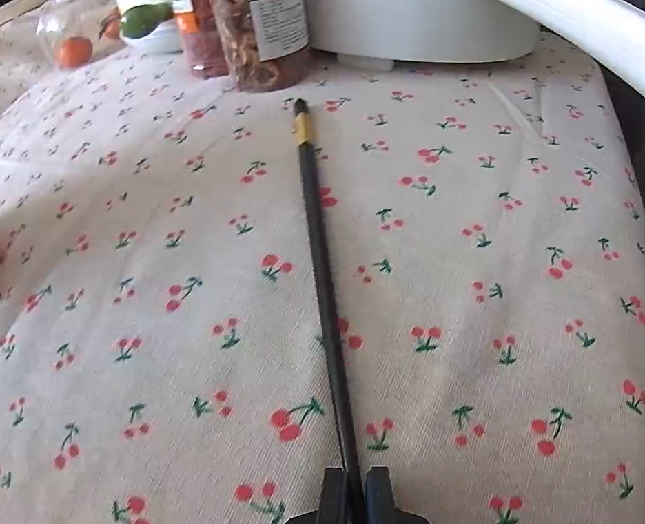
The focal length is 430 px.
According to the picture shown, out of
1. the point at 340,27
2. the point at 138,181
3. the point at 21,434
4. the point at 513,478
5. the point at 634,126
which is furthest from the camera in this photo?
the point at 634,126

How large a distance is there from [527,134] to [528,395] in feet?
0.551

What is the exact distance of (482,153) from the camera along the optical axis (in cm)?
21.4

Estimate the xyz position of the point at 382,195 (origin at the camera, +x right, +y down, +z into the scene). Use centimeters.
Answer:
(2.7, -3.2, 19.5)

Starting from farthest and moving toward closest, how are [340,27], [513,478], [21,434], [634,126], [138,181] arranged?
[634,126], [340,27], [138,181], [21,434], [513,478]

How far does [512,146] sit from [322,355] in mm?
164

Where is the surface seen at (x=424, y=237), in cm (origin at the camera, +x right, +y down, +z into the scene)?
(4.3, -1.1, 17.6)

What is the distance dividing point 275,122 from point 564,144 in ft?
0.560

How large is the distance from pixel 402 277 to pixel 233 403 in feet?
0.260

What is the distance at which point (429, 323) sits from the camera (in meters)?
0.149

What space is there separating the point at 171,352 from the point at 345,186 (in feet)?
0.354

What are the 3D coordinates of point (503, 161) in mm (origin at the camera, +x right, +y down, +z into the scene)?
(93, -58, 209)

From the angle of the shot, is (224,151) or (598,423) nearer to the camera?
(598,423)

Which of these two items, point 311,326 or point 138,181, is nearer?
point 311,326

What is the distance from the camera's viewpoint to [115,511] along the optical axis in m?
0.113

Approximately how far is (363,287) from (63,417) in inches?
5.14

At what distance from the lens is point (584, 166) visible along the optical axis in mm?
207

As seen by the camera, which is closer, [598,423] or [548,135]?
[598,423]

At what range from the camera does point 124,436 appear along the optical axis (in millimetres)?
131

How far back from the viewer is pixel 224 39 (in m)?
0.254

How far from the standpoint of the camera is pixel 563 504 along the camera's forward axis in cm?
10.0

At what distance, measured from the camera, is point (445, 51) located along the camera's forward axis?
0.839 feet

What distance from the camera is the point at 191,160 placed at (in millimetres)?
230
